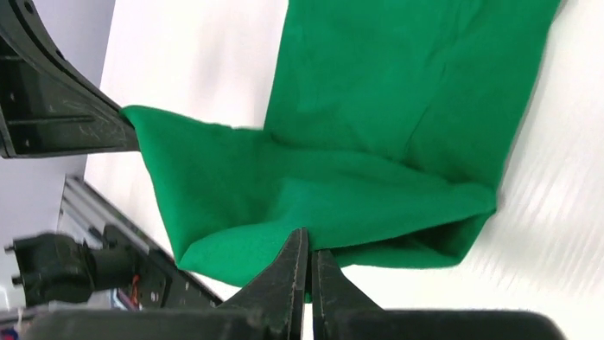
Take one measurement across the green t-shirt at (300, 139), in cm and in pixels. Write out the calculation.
Physical span: about 25.6 cm
Edge pixels: (142, 154), (520, 119)
Span in the image = sqrt((520 - 142)^2 + (154 - 119)^2) = 380 px
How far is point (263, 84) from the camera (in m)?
0.409
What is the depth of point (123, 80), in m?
0.606
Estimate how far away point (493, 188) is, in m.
0.260
